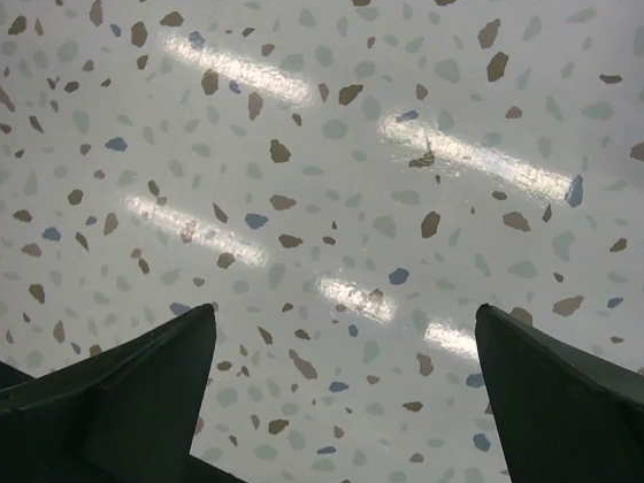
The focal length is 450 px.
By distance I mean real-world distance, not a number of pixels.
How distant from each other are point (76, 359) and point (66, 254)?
95 millimetres

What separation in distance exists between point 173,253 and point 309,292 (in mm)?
121

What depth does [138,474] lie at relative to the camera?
0.096 metres

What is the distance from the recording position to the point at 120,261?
39.6 cm

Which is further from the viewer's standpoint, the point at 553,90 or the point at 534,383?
the point at 553,90

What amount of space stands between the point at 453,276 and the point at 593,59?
176 mm

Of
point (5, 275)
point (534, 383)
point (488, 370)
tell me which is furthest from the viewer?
point (5, 275)

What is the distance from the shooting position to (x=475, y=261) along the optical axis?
32.8cm

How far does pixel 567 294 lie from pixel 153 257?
0.328 m

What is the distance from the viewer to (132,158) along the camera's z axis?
0.383 meters

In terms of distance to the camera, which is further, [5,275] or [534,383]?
[5,275]

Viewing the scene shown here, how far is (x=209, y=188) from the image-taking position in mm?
370

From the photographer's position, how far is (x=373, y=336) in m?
0.351

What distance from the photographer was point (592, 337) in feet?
1.028

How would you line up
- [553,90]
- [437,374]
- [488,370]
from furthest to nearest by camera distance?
[437,374] → [553,90] → [488,370]

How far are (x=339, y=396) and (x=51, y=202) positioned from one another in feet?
0.980

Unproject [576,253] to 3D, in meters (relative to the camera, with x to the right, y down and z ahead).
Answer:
(0.182, 0.008, 0.311)

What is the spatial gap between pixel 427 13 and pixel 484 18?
1.57 inches

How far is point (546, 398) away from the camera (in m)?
0.093

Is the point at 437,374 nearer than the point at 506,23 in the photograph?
No

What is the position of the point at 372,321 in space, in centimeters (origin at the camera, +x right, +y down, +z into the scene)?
(3.9, 6.3, 35.0)

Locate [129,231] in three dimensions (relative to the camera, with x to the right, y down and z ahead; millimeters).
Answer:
(-162, -8, 391)

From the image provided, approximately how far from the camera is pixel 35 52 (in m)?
0.394
